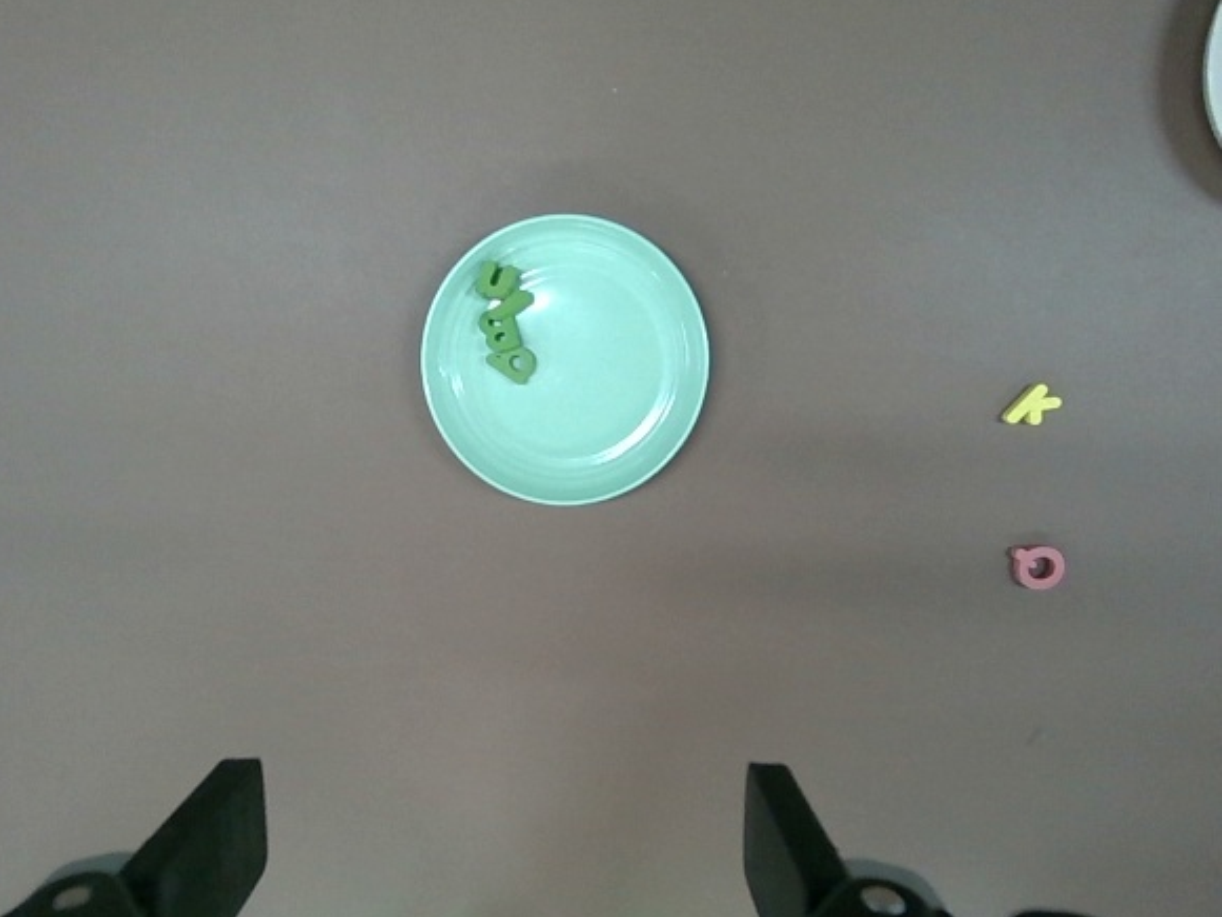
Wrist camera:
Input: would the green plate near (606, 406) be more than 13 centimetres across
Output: yep
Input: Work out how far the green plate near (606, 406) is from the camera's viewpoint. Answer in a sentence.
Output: The distance between the lens and the green plate near (606, 406) is 591 millimetres.
